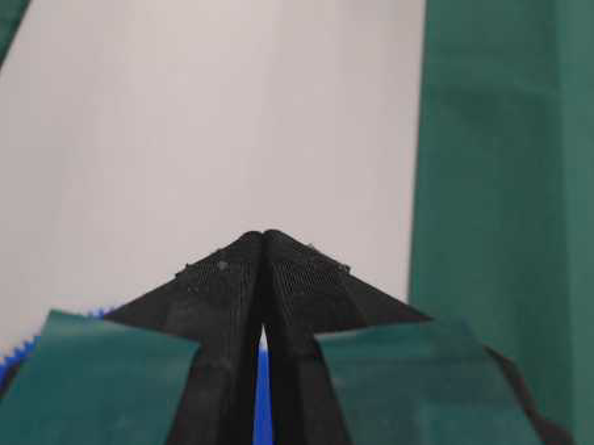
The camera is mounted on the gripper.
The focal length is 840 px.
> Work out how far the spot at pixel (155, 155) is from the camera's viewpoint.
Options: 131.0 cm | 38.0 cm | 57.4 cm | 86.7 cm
38.0 cm
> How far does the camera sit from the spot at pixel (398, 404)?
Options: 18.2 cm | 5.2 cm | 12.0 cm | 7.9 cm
7.9 cm
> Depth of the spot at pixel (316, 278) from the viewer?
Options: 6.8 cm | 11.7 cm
11.7 cm
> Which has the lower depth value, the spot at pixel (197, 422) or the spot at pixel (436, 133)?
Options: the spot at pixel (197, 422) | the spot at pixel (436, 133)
the spot at pixel (197, 422)
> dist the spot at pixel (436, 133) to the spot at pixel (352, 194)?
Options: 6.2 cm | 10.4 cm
6.2 cm
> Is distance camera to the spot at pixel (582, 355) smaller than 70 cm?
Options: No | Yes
Yes
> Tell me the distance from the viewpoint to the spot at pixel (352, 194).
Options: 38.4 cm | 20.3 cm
38.4 cm
